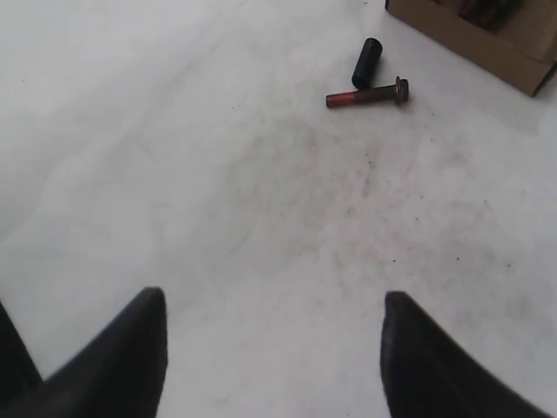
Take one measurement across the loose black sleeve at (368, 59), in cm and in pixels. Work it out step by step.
Physical size ≈ 4.5 cm
Opposite edges: (358, 89), (376, 39)
Size in the image = sqrt((376 - 358)^2 + (89 - 39)^2) = 53 px
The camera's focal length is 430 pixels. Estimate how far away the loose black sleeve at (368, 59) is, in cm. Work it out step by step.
Depth = focal length * physical size / size in the image = 430 * 4.5 / 53 = 36.5 cm
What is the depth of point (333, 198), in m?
0.320
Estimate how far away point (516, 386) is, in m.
0.277
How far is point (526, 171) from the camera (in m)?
0.307
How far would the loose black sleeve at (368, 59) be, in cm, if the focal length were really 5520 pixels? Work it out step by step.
Depth = focal length * physical size / size in the image = 5520 * 4.5 / 53 = 468.7 cm
